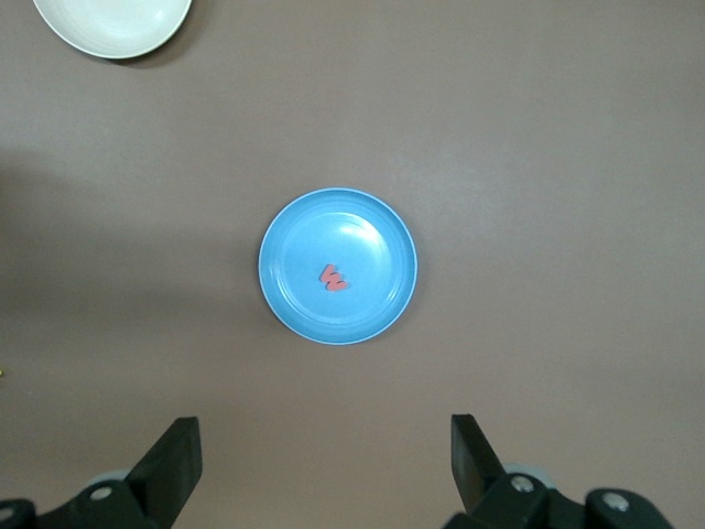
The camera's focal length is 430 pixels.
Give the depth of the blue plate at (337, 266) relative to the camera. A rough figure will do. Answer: 22 inches.
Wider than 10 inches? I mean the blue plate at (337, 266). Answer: No.
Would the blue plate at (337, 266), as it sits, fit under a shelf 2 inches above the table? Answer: Yes.
